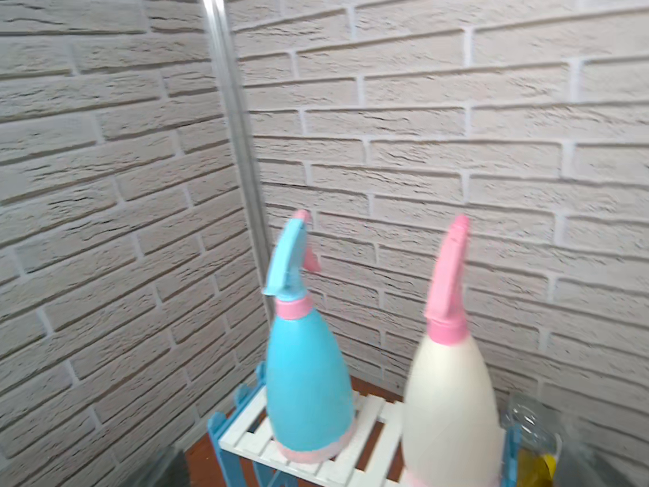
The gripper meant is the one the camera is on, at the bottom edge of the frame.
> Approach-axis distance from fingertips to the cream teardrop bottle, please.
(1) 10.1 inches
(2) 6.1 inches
(2)
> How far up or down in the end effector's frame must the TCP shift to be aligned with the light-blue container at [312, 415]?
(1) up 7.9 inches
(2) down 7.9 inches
(2)
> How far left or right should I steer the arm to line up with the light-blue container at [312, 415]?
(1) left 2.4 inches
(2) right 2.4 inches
(1)
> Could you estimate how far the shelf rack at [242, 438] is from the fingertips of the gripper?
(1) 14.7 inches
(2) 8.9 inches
(1)
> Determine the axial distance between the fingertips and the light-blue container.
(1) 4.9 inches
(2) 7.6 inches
(2)
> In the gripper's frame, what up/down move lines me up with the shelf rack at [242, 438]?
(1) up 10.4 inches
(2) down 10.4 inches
(2)
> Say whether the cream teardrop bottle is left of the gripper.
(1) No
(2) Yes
(1)
